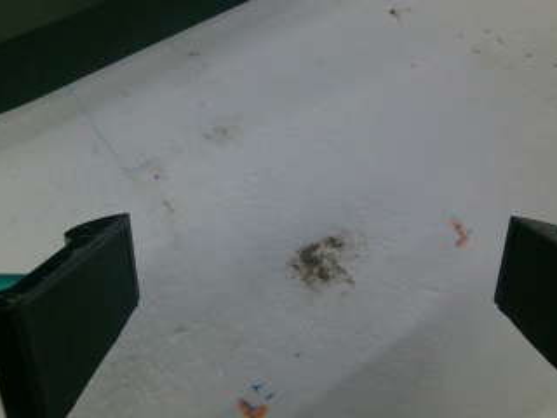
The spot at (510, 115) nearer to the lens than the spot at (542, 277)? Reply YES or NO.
NO
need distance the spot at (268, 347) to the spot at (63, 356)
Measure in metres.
0.074
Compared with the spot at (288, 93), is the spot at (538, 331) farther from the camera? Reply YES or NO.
NO
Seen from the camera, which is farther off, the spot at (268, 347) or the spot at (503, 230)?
spot at (503, 230)
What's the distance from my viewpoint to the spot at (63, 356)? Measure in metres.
0.064
